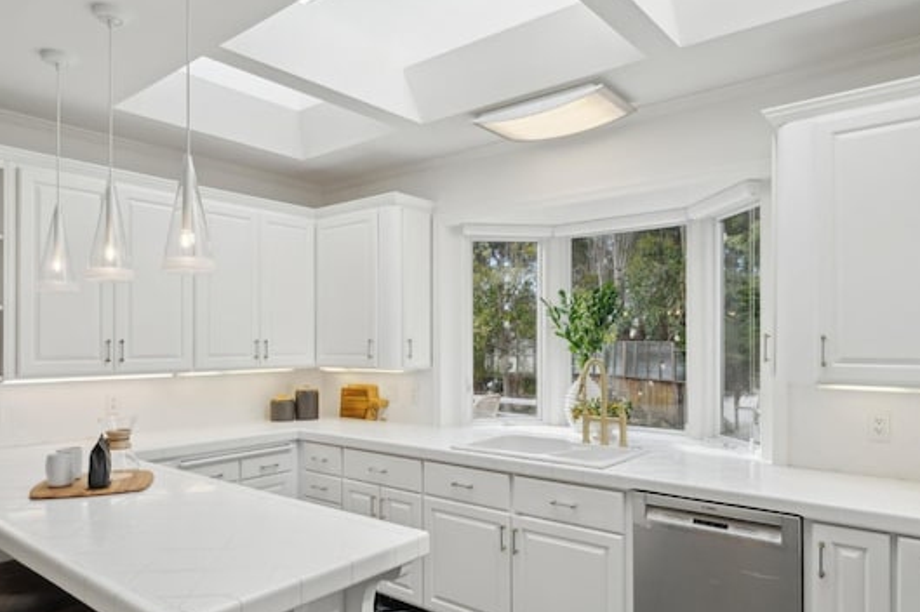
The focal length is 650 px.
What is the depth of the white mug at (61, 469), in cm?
220.9
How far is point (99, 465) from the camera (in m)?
2.21
